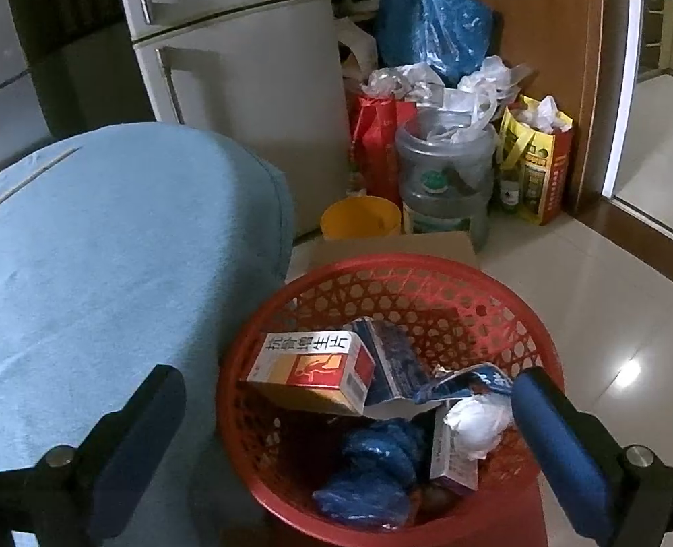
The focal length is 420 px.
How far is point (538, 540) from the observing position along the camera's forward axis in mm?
269

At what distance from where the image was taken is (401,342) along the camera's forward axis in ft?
1.182

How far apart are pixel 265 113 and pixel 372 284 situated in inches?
30.54

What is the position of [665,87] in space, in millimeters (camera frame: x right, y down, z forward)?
(2463, -1346, 2132)

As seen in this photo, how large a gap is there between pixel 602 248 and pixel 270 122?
41.36 inches

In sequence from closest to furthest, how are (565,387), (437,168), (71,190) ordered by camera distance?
(71,190), (565,387), (437,168)

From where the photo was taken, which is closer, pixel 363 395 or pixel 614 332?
pixel 363 395

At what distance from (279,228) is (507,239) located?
37.24 inches

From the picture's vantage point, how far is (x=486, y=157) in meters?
0.956

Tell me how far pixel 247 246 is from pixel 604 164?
4.280 ft

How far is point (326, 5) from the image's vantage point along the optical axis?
89.3 cm

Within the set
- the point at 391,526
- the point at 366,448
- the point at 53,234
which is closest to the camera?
the point at 391,526

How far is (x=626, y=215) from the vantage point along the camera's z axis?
118.1 centimetres

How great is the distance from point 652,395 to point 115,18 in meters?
2.011

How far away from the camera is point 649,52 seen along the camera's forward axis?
80.89 inches

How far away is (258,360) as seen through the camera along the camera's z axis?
301 millimetres

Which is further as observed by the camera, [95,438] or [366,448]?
[366,448]

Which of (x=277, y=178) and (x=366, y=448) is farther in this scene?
(x=277, y=178)

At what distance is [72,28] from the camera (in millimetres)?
1075

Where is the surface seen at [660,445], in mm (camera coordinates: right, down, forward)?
(694, 387, 634)

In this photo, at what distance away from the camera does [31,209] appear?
1.482ft

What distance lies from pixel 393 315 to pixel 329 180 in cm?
87.8

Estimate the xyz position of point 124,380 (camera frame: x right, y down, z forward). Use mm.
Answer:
(-132, 68, 229)
